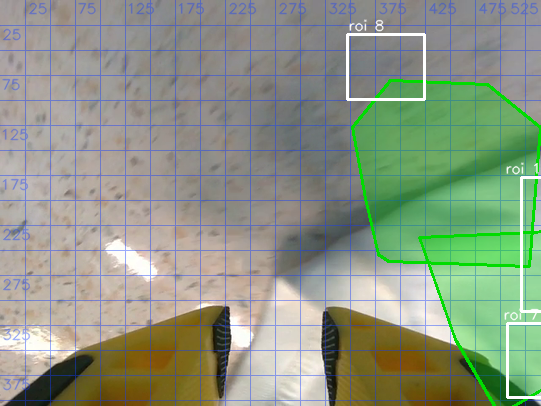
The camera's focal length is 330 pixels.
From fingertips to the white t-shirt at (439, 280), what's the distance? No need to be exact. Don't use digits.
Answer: seven centimetres
